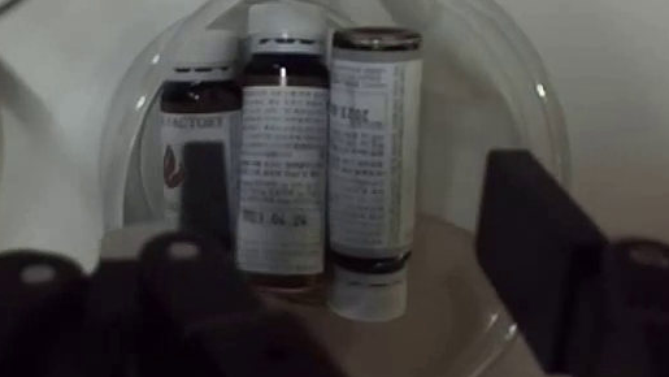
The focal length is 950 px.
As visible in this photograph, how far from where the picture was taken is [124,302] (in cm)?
12.1

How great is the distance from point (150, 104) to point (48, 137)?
3.1cm

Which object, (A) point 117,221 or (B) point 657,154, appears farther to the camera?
(B) point 657,154

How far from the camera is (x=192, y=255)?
0.405ft

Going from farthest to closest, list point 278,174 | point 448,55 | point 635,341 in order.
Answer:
point 448,55, point 278,174, point 635,341

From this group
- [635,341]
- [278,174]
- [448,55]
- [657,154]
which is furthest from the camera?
[657,154]

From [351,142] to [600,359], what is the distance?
139mm

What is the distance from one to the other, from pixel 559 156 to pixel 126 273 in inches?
9.30

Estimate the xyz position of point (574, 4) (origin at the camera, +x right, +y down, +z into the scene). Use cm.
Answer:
(7.9, -6.2, 33.1)

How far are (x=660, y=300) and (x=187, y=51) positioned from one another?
0.558 ft

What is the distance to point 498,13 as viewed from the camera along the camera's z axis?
31.9cm

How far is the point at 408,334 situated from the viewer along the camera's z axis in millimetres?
319

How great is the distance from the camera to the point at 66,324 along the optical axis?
11.1 centimetres

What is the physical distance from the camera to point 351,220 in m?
0.26

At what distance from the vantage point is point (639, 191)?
35.6 cm

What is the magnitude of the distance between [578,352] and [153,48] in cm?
16.9

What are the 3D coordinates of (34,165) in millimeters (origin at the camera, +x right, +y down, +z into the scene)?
(-87, -6, 267)

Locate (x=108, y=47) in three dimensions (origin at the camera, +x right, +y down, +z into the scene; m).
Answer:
(-0.066, -0.041, 0.269)

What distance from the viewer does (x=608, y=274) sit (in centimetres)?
12.9

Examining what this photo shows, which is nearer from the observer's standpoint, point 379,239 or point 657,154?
point 379,239

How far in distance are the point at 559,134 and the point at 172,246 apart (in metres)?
0.23

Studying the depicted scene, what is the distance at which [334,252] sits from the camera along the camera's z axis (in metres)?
0.27

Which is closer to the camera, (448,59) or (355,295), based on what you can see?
(355,295)
